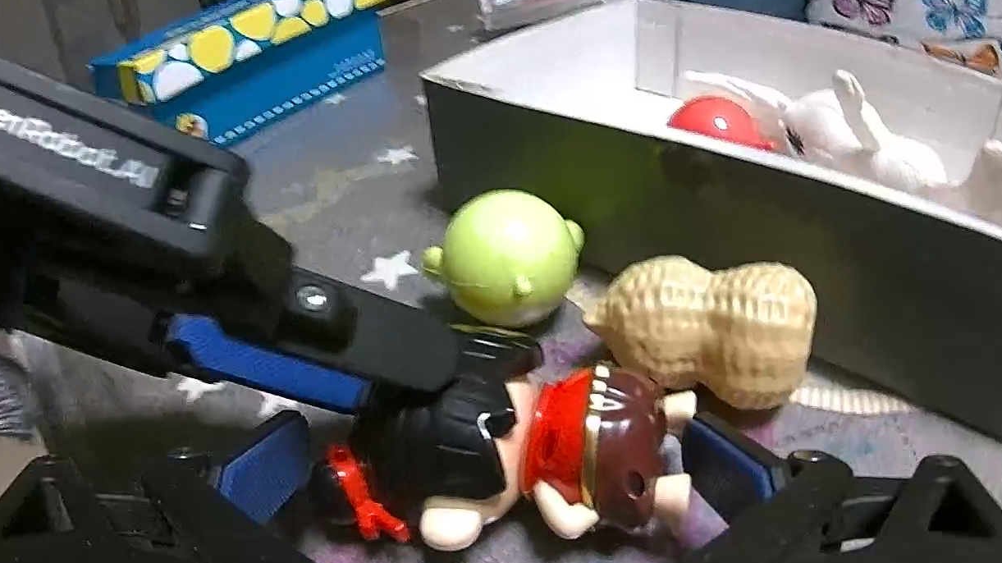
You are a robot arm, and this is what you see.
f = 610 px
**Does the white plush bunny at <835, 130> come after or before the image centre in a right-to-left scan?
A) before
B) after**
A)

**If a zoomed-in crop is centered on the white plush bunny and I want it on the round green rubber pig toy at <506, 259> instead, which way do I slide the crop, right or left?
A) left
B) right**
A)

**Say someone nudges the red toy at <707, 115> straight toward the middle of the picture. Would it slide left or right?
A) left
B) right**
A)

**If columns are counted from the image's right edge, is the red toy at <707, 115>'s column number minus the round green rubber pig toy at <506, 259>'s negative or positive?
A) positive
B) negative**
B)

